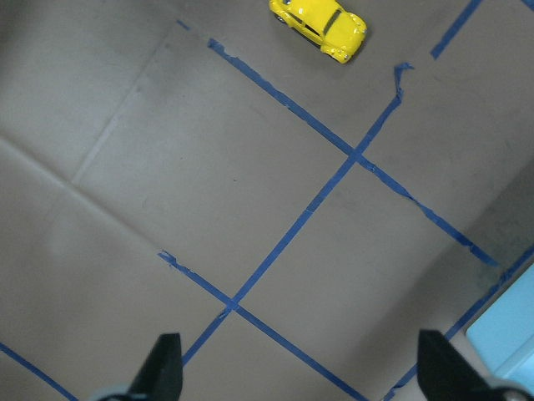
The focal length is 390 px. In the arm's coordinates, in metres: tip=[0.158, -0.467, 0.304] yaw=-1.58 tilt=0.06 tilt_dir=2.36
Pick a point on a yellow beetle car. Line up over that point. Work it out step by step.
Yellow beetle car: pixel (338, 31)
Spot straight below the gripper: (290, 214)
Offset right in the image: about 0.050 m
Offset up in the image: about 0.199 m
Image right, in the arm's axes = (cos(yaw), sin(yaw)) = (cos(-1.58), sin(-1.58)) = (-0.009, -1.000)
Image up, in the arm's axes = (-sin(yaw), cos(yaw)) = (1.000, -0.009)
Move = offset right * image right + offset up * image up = 0.050 * (-0.009, -1.000) + 0.199 * (1.000, -0.009) = (0.199, -0.052) m
Goal = tip + move = (0.158, -0.467) + (0.199, -0.052) = (0.357, -0.519) m
Length of the move = sqrt(0.199^2 + (-0.052)^2) = 0.206 m
Already lined up (within 0.02 m)? 0.206 >= 0.02, so no
